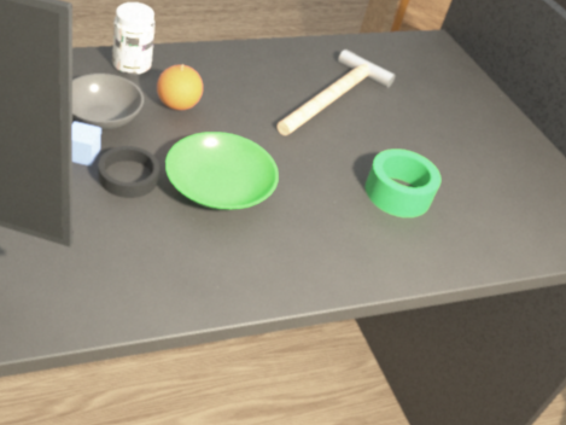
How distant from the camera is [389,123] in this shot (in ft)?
4.310

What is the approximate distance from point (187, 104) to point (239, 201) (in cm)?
21.9

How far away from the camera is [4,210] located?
800mm

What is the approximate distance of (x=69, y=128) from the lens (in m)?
0.699

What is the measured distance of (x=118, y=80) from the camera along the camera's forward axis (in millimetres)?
1192

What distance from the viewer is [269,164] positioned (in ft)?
3.682

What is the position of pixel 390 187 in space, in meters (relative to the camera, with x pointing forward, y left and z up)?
(1.113, -0.160, 0.038)

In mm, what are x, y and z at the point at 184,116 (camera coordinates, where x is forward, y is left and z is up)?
(1215, 169, 165)

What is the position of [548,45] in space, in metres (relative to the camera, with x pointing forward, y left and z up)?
(1.342, -0.469, 0.299)

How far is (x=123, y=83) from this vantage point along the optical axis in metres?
1.192

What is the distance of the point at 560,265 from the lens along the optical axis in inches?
44.65

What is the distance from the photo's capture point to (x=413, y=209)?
3.718ft

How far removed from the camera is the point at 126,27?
47.51 inches
